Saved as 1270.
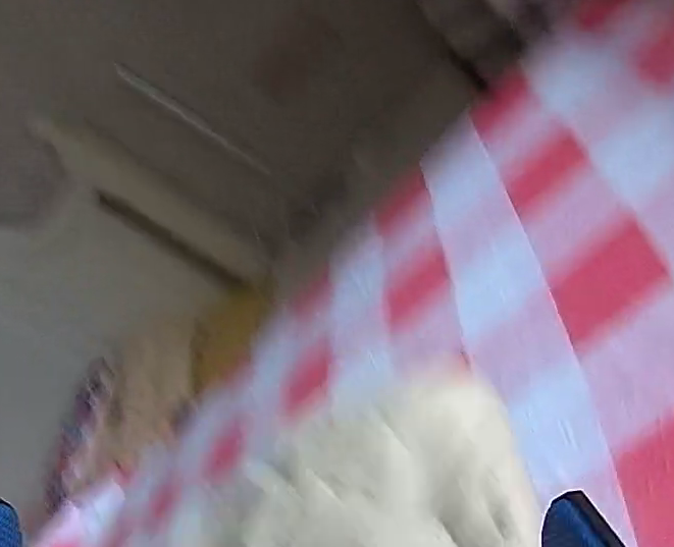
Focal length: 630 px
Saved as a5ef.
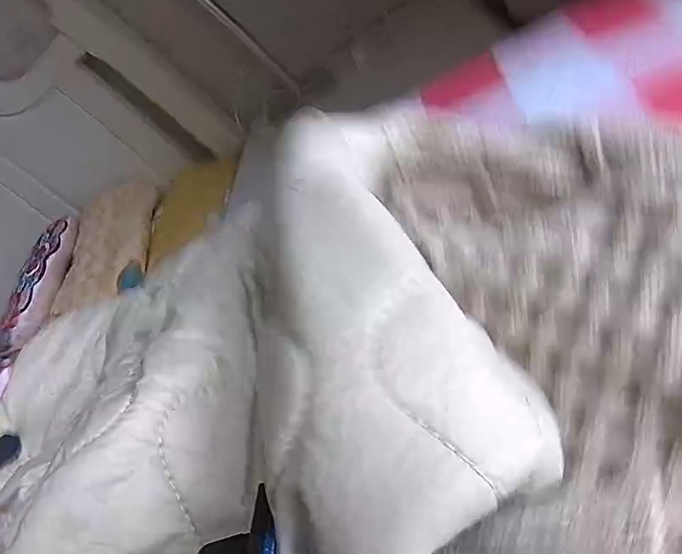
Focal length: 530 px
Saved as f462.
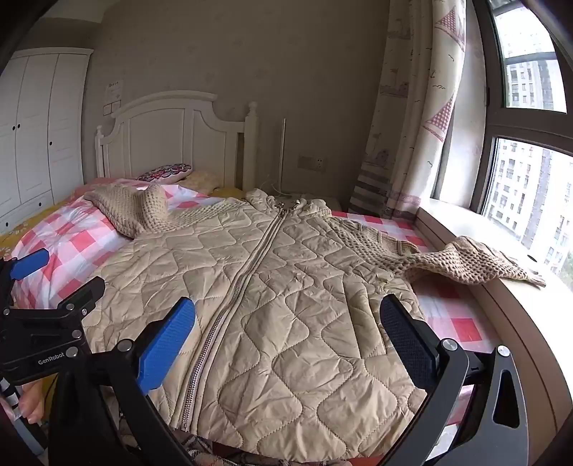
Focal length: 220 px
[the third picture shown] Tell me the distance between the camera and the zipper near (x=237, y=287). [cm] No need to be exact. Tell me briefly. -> Around 33 cm.
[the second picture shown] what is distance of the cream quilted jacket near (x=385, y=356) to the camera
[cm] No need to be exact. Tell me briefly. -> Around 11 cm.
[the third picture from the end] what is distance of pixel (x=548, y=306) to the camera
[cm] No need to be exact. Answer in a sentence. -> It's about 29 cm away.
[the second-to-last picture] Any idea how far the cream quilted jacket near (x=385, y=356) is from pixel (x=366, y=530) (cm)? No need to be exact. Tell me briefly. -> Looks like 3 cm.
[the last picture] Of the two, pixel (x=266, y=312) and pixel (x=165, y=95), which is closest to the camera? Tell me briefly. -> Pixel (x=266, y=312), I think.
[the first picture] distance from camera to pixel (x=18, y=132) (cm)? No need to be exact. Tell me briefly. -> Roughly 122 cm from the viewpoint.
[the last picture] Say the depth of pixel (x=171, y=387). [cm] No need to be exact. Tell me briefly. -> Looks like 17 cm.
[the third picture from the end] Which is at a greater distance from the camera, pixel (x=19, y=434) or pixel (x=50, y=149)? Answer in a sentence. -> I'd go with pixel (x=19, y=434).
